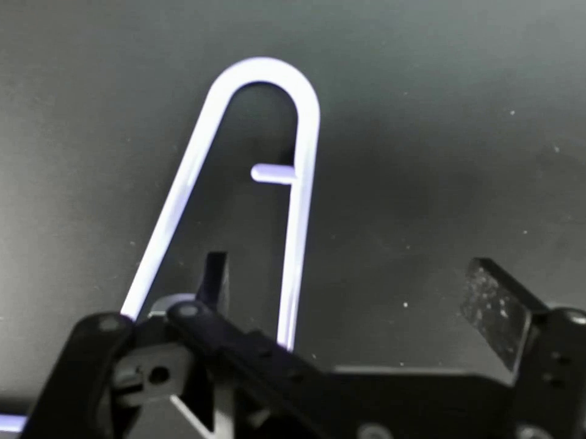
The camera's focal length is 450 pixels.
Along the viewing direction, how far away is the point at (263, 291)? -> 186 mm
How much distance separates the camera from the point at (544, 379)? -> 89 mm
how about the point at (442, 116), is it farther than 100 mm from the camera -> Yes
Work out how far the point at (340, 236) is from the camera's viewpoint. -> 177 mm
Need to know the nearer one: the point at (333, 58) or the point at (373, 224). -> The point at (333, 58)
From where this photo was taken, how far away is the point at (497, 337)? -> 144 mm
